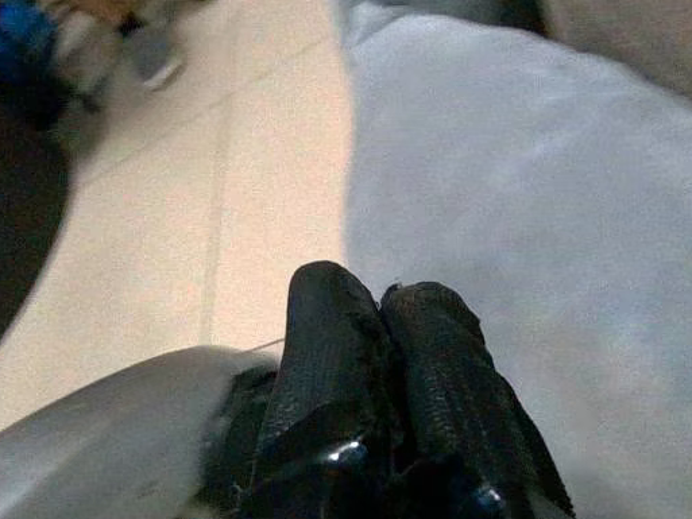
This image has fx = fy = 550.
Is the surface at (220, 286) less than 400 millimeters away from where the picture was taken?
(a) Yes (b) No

(b)

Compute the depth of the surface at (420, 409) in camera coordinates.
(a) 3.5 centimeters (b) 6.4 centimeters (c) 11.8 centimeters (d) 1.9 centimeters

(b)

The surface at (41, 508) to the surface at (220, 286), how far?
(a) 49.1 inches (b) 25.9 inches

(b)

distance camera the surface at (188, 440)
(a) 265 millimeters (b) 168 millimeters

(a)

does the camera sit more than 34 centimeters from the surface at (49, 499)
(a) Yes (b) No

(b)

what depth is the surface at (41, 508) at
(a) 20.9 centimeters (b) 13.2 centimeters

(a)

